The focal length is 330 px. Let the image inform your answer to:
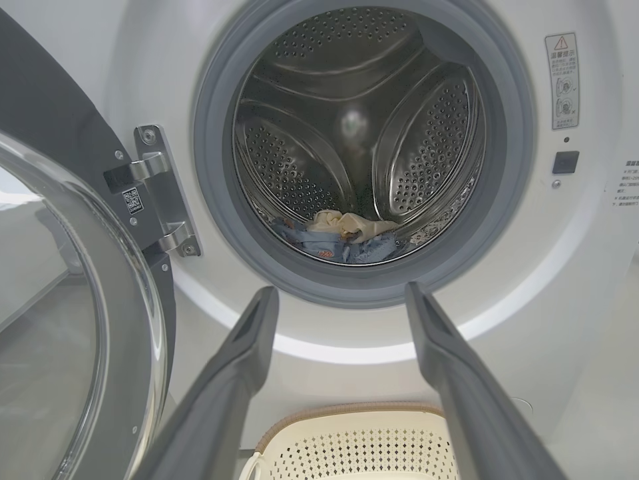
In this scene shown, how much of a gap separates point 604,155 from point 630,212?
0.227ft

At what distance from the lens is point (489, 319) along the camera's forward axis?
37.8 cm

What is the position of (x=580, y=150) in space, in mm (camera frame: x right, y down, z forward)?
(250, -86, 297)

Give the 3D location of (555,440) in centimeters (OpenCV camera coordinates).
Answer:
(39.4, 33.4, 49.3)

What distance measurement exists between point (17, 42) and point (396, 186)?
0.594 metres

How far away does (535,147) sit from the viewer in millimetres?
301

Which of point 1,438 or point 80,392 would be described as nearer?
point 1,438

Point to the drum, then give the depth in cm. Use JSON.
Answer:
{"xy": [335, 99], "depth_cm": 60.9}

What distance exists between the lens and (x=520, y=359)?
39.7 cm

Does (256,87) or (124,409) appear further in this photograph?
(256,87)

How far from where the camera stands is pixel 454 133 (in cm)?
62.6

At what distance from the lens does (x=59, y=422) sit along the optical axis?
8.48 inches

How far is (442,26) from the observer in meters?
0.263

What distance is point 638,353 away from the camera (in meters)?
0.622

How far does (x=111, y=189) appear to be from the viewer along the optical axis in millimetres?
276

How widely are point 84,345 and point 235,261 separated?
17.2 centimetres

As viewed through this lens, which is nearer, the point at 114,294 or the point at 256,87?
the point at 114,294

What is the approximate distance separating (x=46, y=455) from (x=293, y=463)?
338mm
